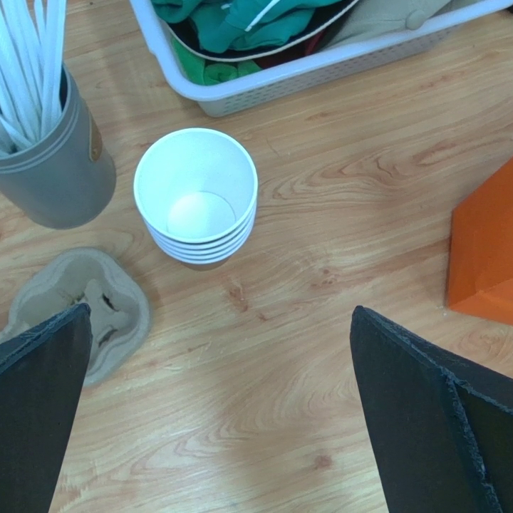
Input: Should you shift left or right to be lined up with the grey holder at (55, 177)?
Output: left
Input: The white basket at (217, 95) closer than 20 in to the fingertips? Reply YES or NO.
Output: YES
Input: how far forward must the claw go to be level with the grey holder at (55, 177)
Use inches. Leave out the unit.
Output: 8.1
